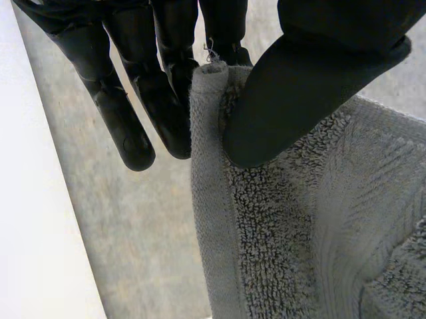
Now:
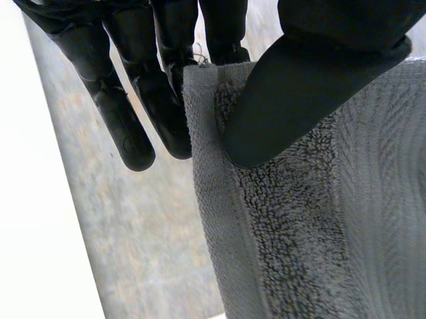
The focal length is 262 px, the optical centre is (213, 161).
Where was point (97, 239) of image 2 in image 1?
[96, 239]
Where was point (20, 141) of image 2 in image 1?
[16, 142]
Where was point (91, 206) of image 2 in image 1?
[90, 206]
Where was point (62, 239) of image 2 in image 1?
[61, 239]
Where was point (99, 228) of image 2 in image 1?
[98, 228]
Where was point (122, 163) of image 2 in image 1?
[121, 163]
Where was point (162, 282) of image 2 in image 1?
[163, 280]
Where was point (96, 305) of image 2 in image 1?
[97, 305]
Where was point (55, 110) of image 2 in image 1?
[51, 111]
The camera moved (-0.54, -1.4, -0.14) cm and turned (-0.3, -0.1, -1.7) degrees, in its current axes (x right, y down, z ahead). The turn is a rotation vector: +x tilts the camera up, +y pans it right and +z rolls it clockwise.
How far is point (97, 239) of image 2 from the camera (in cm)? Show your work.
Same point in image 1: (96, 239)
Lens distortion: small
Corrected for the turn = (96, 239) rotated by (0.3, 0.1, 1.7) degrees = (94, 234)
Disparity in y = 234 - 239 = -5 px, too small to triangulate
Estimated depth ~ 66.0 cm
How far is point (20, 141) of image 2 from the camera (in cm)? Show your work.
Same point in image 1: (16, 142)
Lens distortion: small
Corrected for the turn = (16, 142) rotated by (0.3, 0.1, 1.7) degrees = (17, 135)
Disparity in y = 135 - 141 = -6 px, too small to triangulate
Estimated depth ~ 59.9 cm
